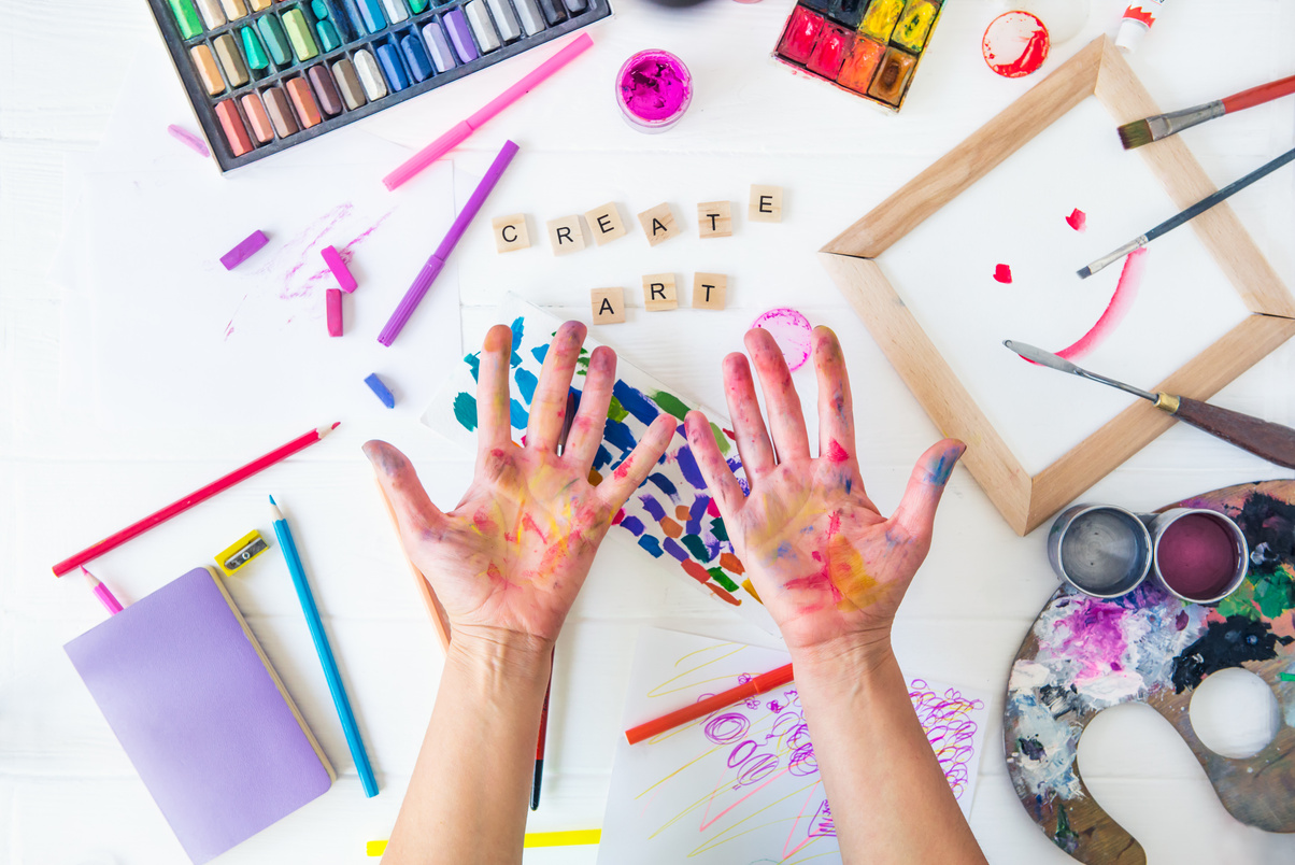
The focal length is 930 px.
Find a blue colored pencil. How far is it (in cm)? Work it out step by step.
Location: (324, 652)
Endpoints: (272, 496), (373, 794)
Size in the image = √((373 − 272)² + (794 − 496)²) = 315 px
Physical size ≈ 17.3 cm
Distance = focal length × physical size / size in the image = 930 × 17.3 / 315 = 51.1 cm
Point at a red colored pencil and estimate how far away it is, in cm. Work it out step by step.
Location: (190, 498)
Endpoints: (56, 571), (336, 424)
Size in the image = √((336 − 56)² + (571 − 424)²) = 316 px
Physical size ≈ 17.5 cm
Distance = focal length × physical size / size in the image = 930 × 17.5 / 316 = 51.5 cm
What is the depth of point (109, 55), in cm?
51.0
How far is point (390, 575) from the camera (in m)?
0.517
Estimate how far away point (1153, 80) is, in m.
0.507
